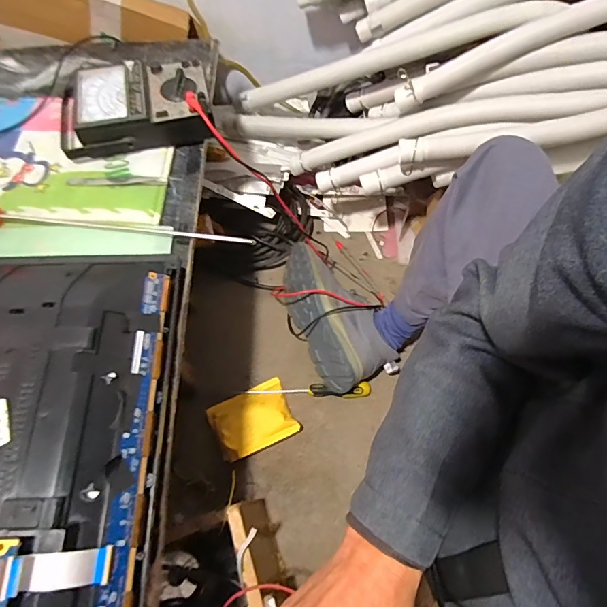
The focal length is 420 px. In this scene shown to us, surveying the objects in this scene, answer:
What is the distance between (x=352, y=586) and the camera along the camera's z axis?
0.928 ft

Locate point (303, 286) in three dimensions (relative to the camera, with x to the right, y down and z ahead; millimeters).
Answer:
(1, -27, 698)

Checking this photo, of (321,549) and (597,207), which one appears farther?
(321,549)

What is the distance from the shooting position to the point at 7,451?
35.2cm

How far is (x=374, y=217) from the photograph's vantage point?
33.11 inches

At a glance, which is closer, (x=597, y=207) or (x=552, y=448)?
(x=597, y=207)

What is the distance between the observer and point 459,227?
506 millimetres

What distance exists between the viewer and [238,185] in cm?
72.2

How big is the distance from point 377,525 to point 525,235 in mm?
226

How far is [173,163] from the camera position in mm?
545

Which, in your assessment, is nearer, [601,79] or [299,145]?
[601,79]

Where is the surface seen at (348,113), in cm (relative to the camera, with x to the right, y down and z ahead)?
(7.9, -33.6, 74.9)

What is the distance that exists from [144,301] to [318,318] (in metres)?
0.30

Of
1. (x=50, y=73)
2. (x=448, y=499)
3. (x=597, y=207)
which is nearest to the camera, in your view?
(x=597, y=207)

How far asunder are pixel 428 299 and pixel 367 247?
24.4 centimetres

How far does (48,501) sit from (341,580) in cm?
23.4

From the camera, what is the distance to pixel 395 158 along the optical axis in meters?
0.64

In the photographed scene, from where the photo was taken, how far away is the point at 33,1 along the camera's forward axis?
0.60 metres

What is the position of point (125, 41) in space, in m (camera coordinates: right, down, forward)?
(-0.270, -0.397, 0.644)

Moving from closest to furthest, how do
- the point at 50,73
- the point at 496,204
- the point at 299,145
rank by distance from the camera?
the point at 496,204 → the point at 50,73 → the point at 299,145

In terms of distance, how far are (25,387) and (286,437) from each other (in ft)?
1.25

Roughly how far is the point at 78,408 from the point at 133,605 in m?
0.17

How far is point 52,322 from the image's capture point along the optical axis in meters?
0.40
